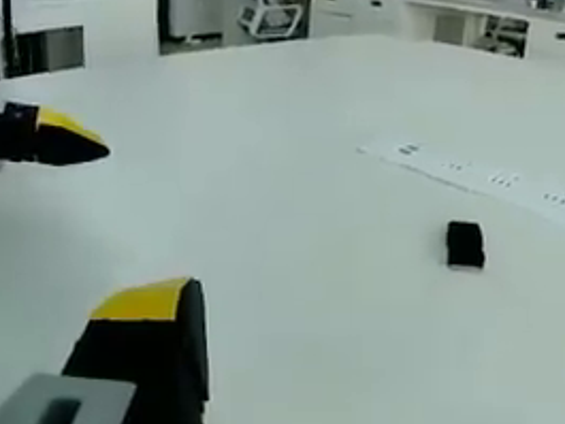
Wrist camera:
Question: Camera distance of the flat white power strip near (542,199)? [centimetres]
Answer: Roughly 27.5 cm.

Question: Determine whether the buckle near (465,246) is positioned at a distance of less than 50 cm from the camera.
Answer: Yep

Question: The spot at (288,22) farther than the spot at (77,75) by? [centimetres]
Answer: The spot at (288,22) sits 252.5 cm further back.

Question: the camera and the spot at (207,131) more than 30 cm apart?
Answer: Yep

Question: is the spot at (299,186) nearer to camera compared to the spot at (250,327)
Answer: Nope

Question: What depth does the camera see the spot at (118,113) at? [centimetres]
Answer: Depth: 44.2 cm.

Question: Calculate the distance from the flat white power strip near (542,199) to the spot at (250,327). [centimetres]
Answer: Estimated: 21.8 cm.

